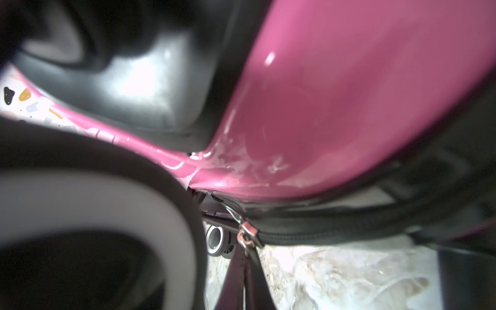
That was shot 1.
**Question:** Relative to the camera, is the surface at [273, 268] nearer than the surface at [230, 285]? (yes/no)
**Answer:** No.

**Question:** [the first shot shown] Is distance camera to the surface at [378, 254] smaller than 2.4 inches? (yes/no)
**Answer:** No.

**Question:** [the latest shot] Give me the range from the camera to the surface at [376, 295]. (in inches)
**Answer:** 5.0

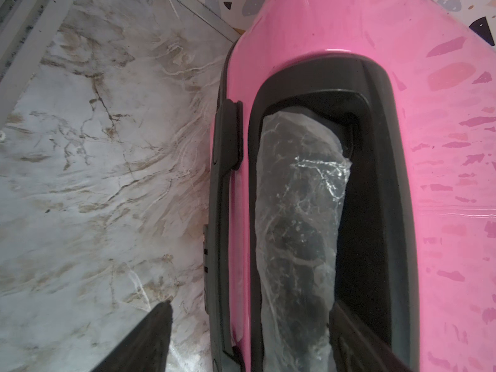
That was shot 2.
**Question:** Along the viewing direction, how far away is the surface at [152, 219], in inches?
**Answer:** 10.2

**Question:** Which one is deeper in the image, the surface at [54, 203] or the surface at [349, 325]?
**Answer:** surface at [54, 203]

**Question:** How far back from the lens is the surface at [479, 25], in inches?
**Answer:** 10.3

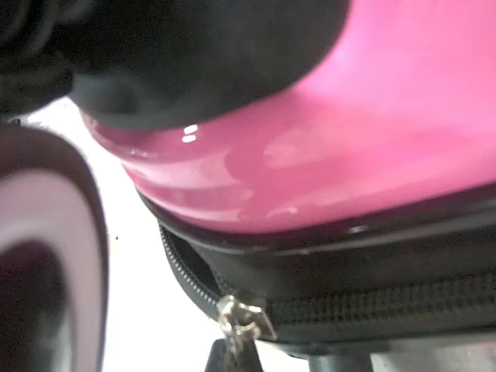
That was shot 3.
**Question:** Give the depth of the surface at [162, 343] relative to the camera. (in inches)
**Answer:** 10.1

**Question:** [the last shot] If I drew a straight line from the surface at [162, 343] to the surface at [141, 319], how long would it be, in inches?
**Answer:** 1.1

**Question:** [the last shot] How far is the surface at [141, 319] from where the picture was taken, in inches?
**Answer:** 10.8

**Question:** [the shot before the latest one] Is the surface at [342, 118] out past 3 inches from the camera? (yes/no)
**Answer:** Yes.

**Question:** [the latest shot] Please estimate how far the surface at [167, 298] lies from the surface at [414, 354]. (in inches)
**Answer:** 6.4

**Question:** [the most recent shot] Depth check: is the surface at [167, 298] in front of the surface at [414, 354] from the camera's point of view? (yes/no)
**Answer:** No.

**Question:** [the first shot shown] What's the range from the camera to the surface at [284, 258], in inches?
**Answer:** 8.7

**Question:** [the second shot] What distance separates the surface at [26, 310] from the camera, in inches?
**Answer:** 7.9

